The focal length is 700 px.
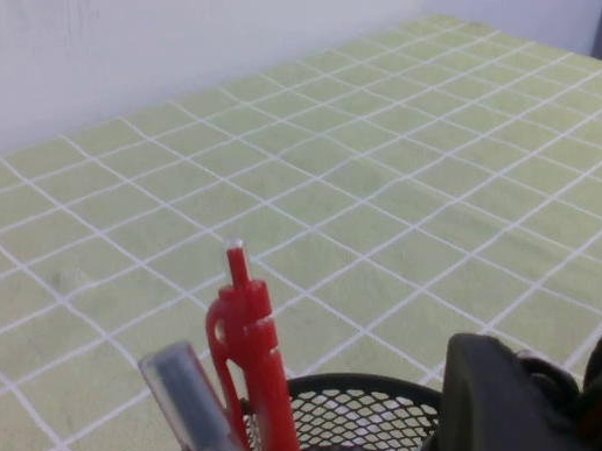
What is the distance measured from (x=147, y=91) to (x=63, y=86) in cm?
7.4

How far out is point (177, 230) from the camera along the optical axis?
0.413 metres

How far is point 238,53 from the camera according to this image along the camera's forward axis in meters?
0.619

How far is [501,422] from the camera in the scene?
8.6 cm

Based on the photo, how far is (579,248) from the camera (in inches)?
16.49

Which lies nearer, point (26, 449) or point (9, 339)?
point (26, 449)

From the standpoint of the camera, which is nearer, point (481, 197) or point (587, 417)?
point (587, 417)

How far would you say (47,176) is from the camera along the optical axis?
1.504ft

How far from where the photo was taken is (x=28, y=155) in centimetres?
48.0

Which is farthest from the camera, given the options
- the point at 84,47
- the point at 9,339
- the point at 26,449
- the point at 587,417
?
the point at 84,47

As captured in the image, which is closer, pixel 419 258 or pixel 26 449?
pixel 26 449

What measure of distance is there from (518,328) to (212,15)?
36.4cm

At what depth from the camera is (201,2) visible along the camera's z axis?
1.865 feet

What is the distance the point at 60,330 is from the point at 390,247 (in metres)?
0.187

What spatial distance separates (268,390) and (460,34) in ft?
2.120

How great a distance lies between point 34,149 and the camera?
1.596 ft

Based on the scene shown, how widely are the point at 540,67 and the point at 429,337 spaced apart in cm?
40.2

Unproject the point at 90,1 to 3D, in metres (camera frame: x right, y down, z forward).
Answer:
(-0.148, -0.158, 0.499)

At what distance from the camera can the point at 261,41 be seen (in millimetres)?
633

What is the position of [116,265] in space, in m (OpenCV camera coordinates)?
(-0.101, 0.022, 0.383)

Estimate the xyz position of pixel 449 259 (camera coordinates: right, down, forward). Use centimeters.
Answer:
(8.4, 1.9, 40.3)

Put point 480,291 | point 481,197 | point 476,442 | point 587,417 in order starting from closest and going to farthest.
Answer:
point 476,442
point 587,417
point 480,291
point 481,197

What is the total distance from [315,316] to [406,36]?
0.440m
